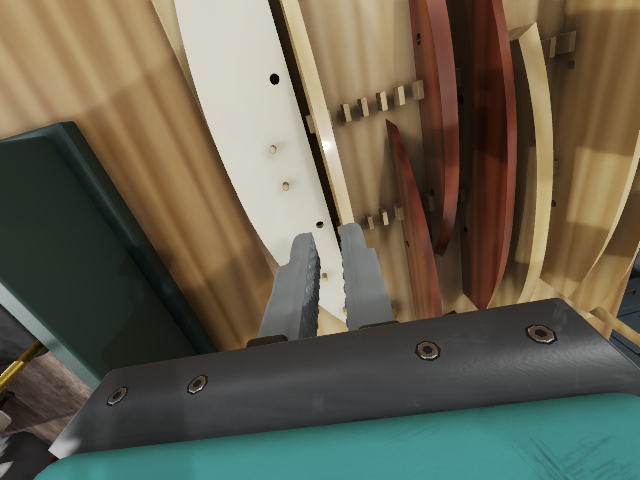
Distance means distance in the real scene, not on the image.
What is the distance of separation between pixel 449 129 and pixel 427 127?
0.086ft

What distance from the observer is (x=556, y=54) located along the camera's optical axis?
0.671 ft

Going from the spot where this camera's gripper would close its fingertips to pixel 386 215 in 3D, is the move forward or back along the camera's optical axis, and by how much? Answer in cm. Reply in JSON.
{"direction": "forward", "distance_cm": 8.6}

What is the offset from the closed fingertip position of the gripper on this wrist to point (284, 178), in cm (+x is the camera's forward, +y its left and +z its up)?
(6.0, 3.3, 4.9)

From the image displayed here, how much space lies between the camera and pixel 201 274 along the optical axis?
269 mm

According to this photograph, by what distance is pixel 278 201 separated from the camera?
0.221 metres

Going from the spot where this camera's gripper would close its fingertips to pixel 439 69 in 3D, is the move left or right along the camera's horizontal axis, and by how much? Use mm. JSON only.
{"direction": "right", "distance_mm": 68}

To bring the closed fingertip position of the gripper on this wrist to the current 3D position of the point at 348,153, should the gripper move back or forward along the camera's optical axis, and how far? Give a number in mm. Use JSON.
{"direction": "forward", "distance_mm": 71}

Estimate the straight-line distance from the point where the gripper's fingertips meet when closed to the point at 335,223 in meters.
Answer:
0.099

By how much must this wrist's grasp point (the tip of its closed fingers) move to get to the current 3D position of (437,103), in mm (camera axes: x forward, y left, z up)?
(32, -72, 93)

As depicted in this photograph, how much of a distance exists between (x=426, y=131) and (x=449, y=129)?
2.9cm

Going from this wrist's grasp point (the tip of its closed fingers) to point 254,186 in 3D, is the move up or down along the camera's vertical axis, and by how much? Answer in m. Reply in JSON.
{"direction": "up", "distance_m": 0.043}

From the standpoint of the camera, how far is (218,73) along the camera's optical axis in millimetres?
178

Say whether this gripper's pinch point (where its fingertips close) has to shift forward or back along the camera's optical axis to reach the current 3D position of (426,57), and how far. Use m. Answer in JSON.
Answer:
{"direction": "forward", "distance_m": 0.029}

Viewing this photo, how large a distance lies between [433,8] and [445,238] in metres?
0.166

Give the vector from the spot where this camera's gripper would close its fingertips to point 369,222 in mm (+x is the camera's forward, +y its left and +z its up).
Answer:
(87, -37, 17)

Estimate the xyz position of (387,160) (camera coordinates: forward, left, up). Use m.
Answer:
(0.229, -0.055, 0.065)

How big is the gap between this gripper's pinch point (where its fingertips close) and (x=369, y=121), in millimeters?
116

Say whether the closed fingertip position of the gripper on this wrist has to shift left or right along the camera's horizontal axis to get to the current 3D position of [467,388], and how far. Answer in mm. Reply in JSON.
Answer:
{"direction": "right", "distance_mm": 20}

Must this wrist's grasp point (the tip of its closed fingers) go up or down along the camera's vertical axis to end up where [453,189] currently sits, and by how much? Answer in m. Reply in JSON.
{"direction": "up", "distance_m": 0.040}
